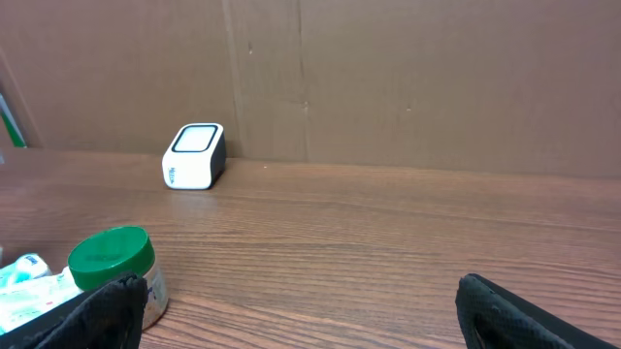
Query: What width must the gripper clear to close on the white barcode scanner at (195, 156), in cm?
Result: about 11cm
Query: How far into the scene is the white barcode scanner at (195, 156), counting from the camera, in cm?
Result: about 55cm
Query: Kindly provide the distance between the jar at (114, 252) and the white barcode scanner at (195, 156). Give it in cm.
Result: about 29cm
